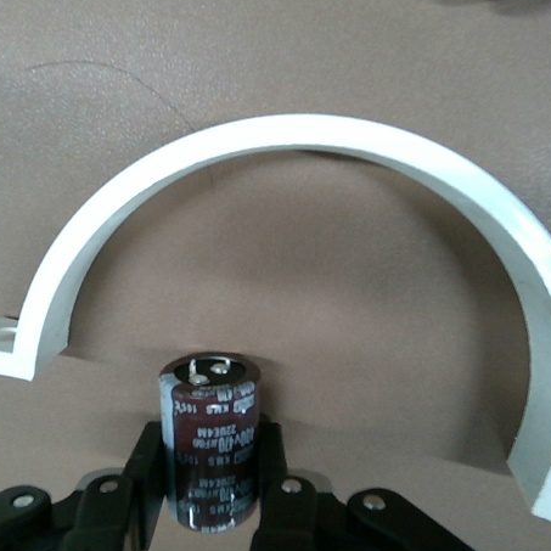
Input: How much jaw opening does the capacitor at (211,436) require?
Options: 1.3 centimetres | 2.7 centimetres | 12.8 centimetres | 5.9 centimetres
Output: 2.7 centimetres
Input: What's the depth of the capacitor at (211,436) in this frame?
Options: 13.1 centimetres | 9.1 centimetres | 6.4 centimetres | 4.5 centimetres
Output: 13.1 centimetres
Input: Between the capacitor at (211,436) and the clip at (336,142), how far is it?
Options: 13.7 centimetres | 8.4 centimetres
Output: 8.4 centimetres
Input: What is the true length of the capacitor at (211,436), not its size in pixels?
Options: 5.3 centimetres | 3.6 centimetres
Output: 5.3 centimetres
